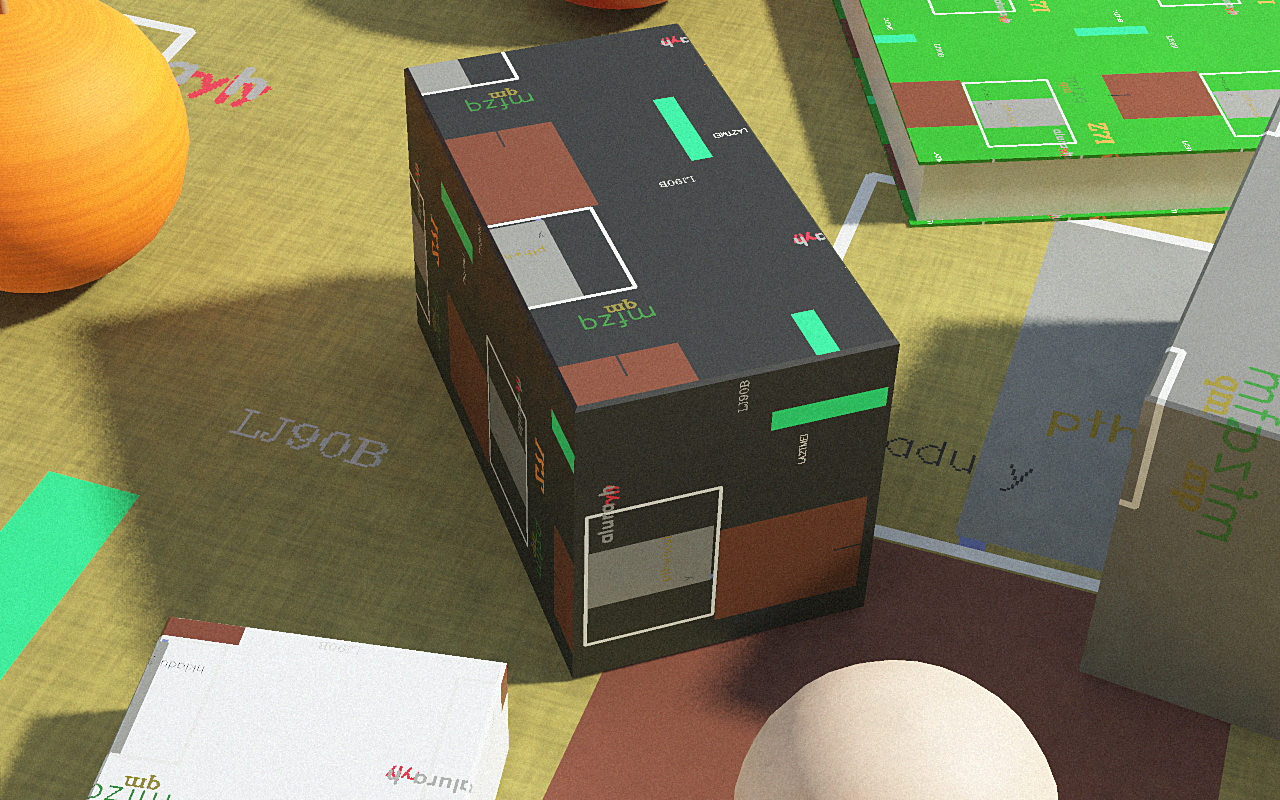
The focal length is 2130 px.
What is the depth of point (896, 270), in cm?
53.6
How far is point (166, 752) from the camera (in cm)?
38.0
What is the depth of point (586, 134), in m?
0.449
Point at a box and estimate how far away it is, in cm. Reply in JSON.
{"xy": [645, 345], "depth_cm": 39.7}
